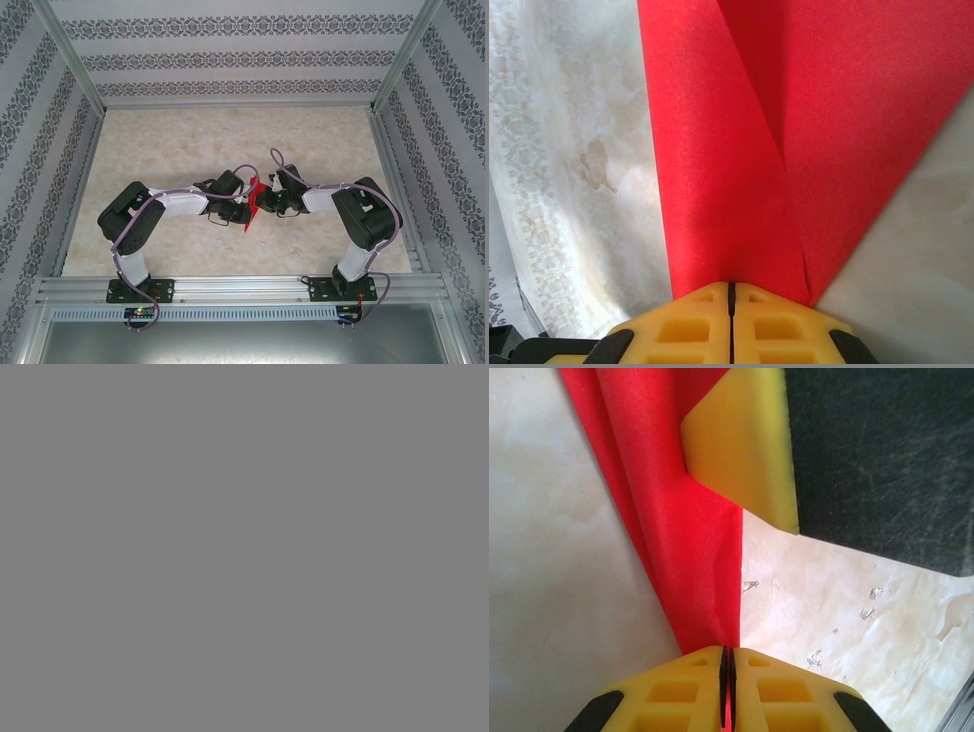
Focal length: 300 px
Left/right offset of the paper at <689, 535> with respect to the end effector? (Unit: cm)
Left by 1.2 cm
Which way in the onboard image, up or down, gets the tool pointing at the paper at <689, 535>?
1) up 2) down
1) up
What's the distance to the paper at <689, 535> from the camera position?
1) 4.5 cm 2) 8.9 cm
2) 8.9 cm
